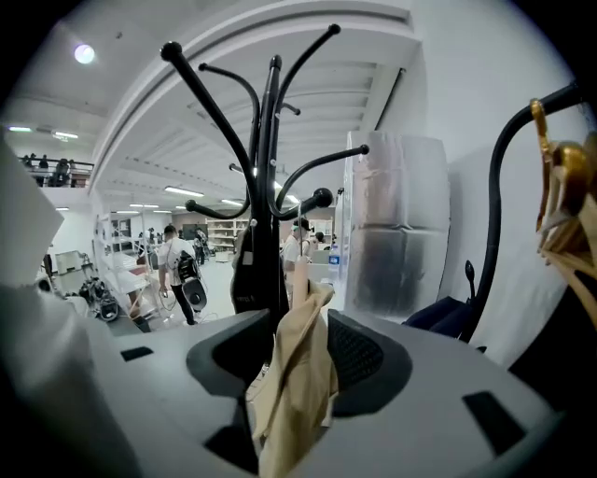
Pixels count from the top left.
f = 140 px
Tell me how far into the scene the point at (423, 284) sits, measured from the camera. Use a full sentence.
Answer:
Seen from the camera, the point at (423, 284) lies at a depth of 382 millimetres.
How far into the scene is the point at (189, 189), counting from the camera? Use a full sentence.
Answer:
The point at (189, 189) is at a depth of 3123 millimetres.
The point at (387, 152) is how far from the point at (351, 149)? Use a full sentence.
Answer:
Measured in 3D, the distance from the point at (351, 149) to the point at (387, 152) is 245 millimetres.
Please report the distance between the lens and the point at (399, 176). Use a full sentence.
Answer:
The range from the camera to the point at (399, 176) is 370 millimetres.
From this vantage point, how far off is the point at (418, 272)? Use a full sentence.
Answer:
The camera's distance to the point at (418, 272) comes out to 384 millimetres.
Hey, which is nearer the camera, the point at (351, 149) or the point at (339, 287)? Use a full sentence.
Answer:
Of the point at (339, 287) and the point at (351, 149), the one nearer the lens is the point at (351, 149).
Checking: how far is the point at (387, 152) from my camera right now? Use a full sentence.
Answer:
The camera's distance to the point at (387, 152) comes out to 370 millimetres.
